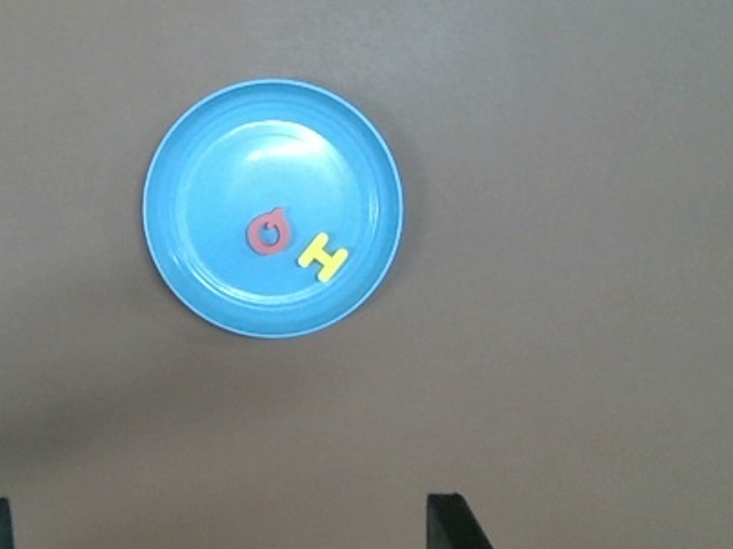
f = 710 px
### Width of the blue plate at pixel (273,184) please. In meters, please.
0.196

